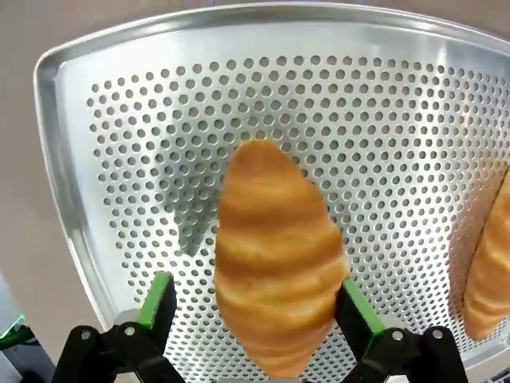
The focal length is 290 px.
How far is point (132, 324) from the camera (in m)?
0.091
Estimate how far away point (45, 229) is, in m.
0.158
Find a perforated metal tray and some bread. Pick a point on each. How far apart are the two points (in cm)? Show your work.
Perforated metal tray: at (385, 100), depth ≈ 13.3 cm
Bread: at (280, 273), depth ≈ 11.9 cm
Offset in the image plane ≈ 9.9 cm
Depth offset = 13.3 − 11.9 = 1.4 cm
Distance = √(offset in the image plane² + depth offset²) = √(9.9² + 1.4²) = 10.0 cm
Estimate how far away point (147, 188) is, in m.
0.147
